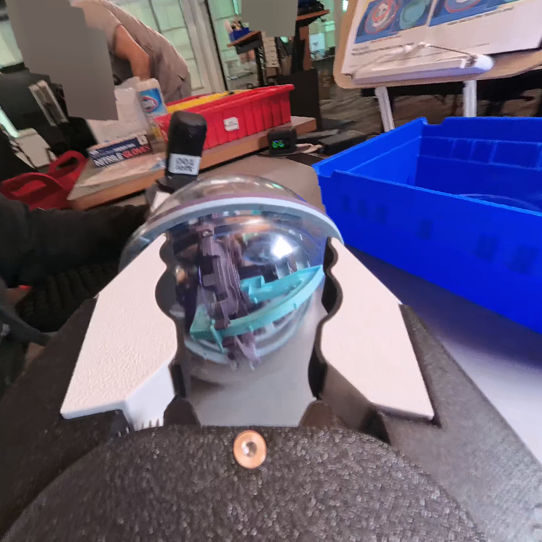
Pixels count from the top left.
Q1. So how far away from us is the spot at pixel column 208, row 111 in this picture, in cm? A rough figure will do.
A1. Approx. 73 cm.

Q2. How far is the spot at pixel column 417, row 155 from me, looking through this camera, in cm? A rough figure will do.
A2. Approx. 42 cm.

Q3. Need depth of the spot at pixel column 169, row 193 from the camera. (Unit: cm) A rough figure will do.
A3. Approx. 33 cm.

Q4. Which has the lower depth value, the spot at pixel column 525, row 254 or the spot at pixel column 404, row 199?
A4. The spot at pixel column 525, row 254.

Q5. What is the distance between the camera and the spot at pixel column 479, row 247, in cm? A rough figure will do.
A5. Approx. 22 cm.

